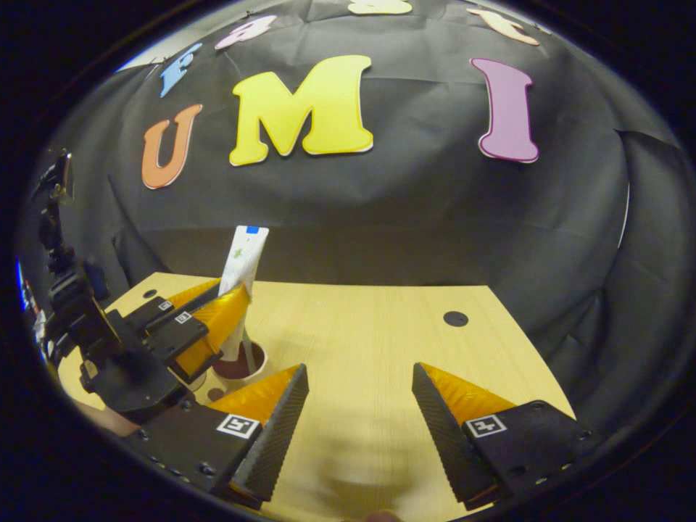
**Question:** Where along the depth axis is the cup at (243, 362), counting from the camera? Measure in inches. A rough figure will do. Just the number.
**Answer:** 10

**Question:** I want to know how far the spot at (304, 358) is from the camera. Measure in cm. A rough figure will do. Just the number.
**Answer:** 33

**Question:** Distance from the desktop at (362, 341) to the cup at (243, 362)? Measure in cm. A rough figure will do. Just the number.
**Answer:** 19

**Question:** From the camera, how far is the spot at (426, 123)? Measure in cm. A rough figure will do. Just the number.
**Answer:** 37

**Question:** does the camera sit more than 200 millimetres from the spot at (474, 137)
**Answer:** yes

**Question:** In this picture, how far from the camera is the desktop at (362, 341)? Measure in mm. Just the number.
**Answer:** 367

